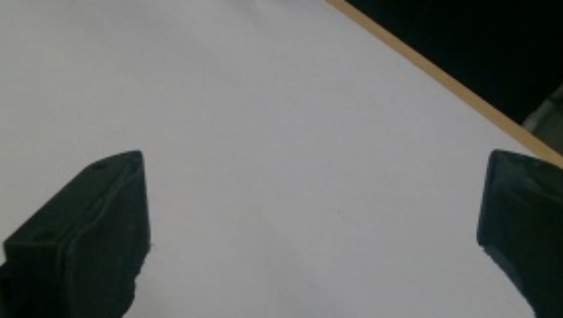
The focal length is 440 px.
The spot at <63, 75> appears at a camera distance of 0.247 metres.
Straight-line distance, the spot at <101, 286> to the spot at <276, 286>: 0.131 metres.
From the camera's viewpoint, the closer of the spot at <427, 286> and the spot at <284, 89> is the spot at <427, 286>.
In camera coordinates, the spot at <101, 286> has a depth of 0.072 metres.
